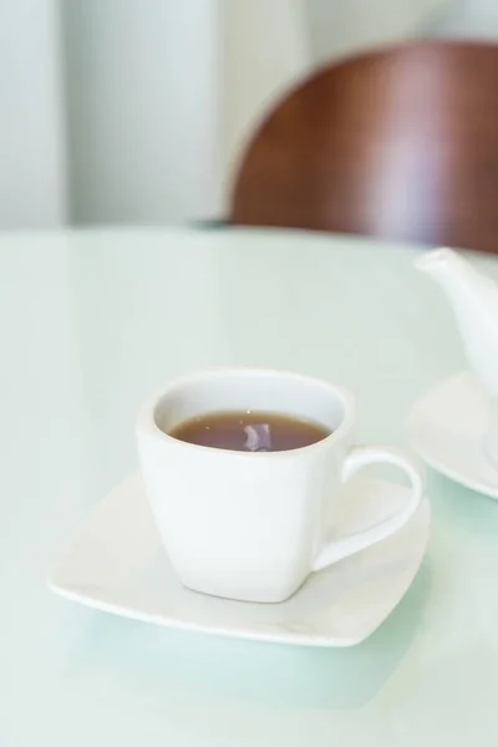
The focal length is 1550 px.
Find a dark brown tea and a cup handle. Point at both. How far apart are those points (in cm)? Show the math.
Dark brown tea: at (249, 431), depth ≈ 62.2 cm
Cup handle: at (386, 524), depth ≈ 60.5 cm
Offset across the image ≈ 6.4 cm
Depth offset = 62.2 − 60.5 = 1.7 cm
Total distance = √(offset across the image² + depth offset²) = √(6.4² + 1.7²) = 6.6 cm
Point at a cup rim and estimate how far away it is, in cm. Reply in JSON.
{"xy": [196, 376], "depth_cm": 63.4}
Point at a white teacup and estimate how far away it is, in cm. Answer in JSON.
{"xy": [257, 491], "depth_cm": 57.3}
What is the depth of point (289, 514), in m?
0.58
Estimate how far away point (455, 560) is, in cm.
64.7
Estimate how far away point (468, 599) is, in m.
0.62
